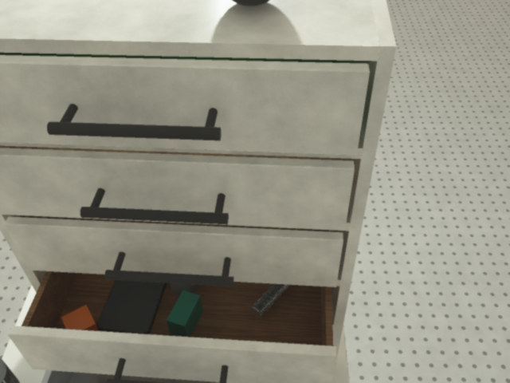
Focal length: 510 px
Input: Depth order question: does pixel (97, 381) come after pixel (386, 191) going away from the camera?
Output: nope
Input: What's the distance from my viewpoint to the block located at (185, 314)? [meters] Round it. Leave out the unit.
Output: 0.65
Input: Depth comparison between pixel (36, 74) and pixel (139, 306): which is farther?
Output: pixel (139, 306)
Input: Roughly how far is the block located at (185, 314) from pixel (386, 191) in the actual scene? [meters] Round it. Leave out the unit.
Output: 1.58
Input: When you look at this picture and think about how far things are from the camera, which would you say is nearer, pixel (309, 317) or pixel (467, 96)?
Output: pixel (309, 317)
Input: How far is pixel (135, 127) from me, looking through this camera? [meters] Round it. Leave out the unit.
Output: 0.41
